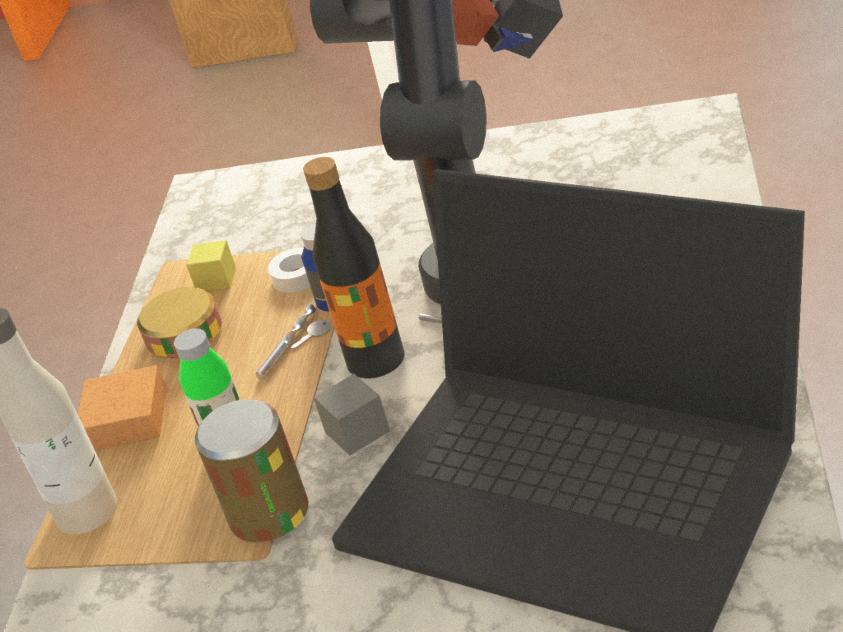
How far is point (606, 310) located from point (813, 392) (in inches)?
56.93

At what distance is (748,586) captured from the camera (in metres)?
1.08

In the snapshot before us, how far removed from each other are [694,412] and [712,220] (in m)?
0.18

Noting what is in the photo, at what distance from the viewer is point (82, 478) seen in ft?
4.12

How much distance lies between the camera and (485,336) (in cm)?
129.9

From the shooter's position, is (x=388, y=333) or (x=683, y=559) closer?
(x=683, y=559)

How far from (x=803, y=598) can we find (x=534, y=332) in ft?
1.12

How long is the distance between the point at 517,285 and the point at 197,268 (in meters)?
0.43

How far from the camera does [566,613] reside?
43.13 inches

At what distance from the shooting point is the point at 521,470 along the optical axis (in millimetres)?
1217

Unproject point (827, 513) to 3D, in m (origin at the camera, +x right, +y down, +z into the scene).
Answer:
(0.328, 0.159, 1.125)

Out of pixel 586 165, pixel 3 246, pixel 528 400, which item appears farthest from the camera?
pixel 3 246

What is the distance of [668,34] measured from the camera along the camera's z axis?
373.2 centimetres

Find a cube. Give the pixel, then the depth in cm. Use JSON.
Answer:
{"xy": [211, 266], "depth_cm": 153.3}

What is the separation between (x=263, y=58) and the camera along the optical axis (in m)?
4.13

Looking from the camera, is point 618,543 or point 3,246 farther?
point 3,246

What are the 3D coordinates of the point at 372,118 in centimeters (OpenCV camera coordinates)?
(-13.0, -52.5, 370.1)

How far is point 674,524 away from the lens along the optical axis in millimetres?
1132
